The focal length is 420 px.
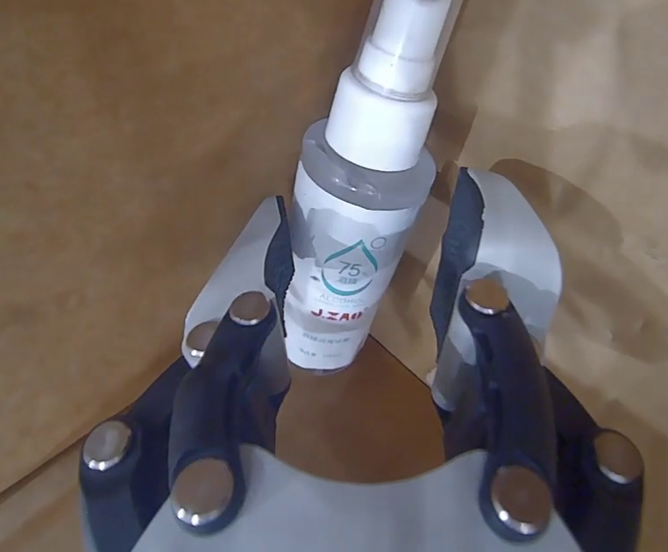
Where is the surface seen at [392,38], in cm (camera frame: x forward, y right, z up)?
(10.3, 1.5, 6.3)

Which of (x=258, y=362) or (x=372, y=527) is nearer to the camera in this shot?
(x=372, y=527)

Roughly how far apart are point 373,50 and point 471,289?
7.0cm

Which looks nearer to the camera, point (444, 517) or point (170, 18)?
point (444, 517)

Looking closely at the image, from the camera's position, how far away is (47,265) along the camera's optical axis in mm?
118

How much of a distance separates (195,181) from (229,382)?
3.00 inches

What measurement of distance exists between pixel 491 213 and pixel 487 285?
0.021 m

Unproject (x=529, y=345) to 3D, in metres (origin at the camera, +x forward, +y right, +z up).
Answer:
(0.077, 0.035, -0.013)

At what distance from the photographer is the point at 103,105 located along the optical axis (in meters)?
0.098

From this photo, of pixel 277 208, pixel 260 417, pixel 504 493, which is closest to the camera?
pixel 504 493

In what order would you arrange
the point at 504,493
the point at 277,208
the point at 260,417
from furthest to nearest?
the point at 277,208
the point at 260,417
the point at 504,493

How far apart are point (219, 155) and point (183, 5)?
0.151 feet

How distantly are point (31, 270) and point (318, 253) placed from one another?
0.078 metres

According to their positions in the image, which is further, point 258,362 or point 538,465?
point 258,362

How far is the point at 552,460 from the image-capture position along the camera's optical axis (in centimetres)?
6.4

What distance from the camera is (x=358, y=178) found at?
12.5 cm

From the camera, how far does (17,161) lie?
0.310ft

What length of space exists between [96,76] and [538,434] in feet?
0.373

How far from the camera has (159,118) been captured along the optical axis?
0.110 meters

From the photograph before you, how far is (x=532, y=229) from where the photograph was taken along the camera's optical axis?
3.76 inches

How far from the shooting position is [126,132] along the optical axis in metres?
0.107

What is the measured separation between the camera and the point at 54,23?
0.080 metres

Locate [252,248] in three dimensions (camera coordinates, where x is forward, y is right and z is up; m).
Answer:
(0.107, -0.021, 0.007)
